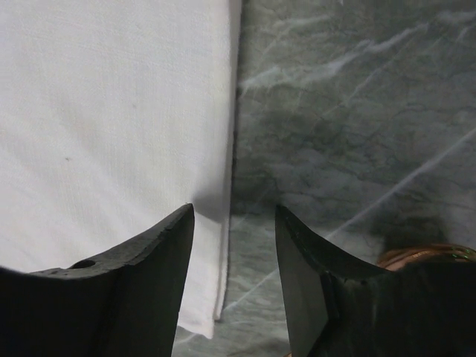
the cloth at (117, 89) distance to camera: 12.9 centimeters
sideways offset of the cloth from fingertips: 5.1 centimeters left
